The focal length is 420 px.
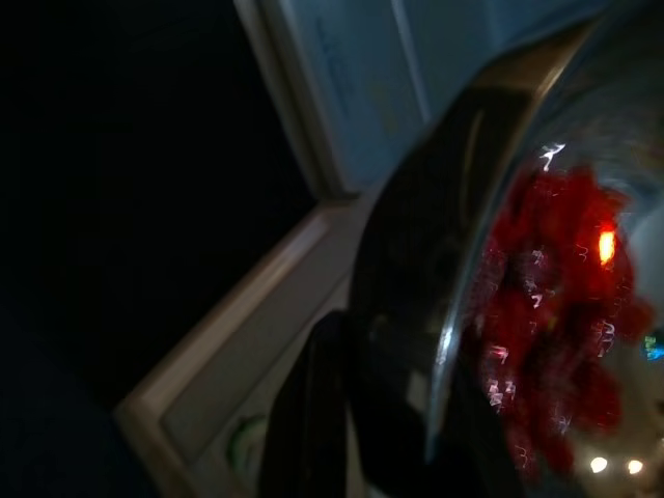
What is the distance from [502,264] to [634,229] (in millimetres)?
77

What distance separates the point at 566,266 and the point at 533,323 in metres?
0.02

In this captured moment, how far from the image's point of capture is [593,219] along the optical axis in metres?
0.15

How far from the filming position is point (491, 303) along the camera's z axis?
13.9cm

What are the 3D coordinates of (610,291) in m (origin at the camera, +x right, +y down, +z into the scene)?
(0.101, 0.017, 0.153)

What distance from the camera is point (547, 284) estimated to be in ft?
0.47

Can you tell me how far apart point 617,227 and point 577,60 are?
11.3 centimetres

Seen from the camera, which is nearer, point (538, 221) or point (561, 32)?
point (561, 32)

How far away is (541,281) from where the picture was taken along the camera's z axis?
0.472 ft

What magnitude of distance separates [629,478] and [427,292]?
6.53 inches

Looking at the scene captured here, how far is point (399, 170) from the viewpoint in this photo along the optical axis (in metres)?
0.08

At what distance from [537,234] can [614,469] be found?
10.3cm

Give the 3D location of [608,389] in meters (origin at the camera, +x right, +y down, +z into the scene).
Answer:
(0.105, 0.056, 0.160)

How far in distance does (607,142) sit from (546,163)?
25 mm

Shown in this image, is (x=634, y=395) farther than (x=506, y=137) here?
Yes

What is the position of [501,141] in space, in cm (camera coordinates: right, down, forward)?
(2.6, -1.6, 6.5)

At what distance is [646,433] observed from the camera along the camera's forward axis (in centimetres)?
17.0

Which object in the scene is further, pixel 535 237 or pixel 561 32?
pixel 535 237

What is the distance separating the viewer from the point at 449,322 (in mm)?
64

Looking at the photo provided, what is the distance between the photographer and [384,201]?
0.08 meters

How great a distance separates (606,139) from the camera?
147 millimetres
